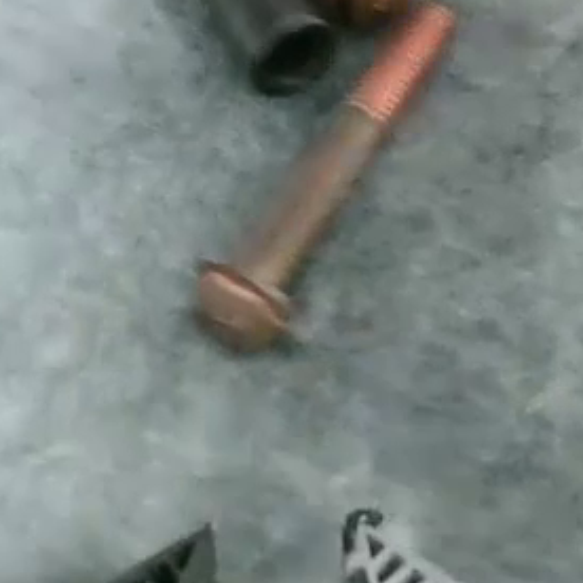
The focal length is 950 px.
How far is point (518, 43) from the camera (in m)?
0.17
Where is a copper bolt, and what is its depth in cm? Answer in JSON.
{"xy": [241, 292], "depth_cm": 15.6}
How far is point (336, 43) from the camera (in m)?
0.18
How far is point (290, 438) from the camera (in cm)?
15.8
